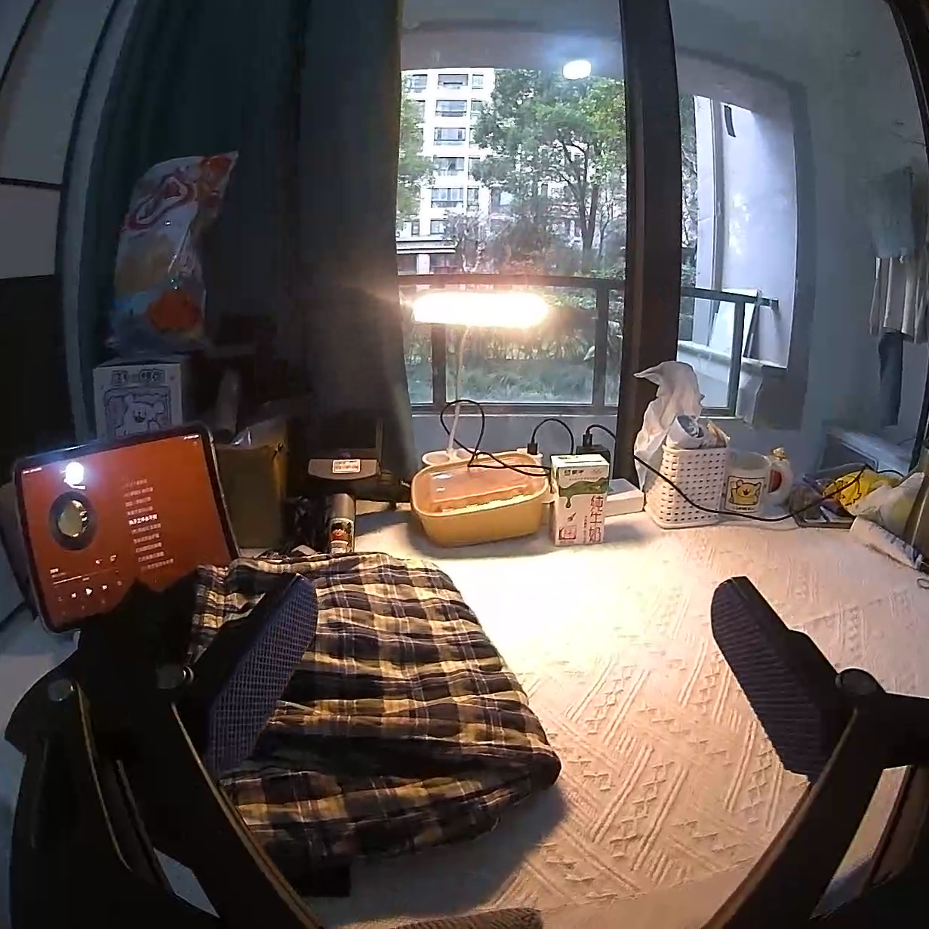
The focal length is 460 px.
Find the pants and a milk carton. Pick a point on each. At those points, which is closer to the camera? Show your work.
Pants: at (398, 688), depth ≈ 29.3 cm
Milk carton: at (579, 499), depth ≈ 56.2 cm
Depths: 29.3 < 56.2
Answer: pants
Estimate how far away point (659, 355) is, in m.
0.688
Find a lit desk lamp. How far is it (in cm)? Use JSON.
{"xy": [481, 309], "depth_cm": 48.8}
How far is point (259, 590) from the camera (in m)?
0.328
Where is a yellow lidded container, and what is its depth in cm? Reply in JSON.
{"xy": [478, 503], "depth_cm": 54.9}
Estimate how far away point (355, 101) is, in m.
0.423
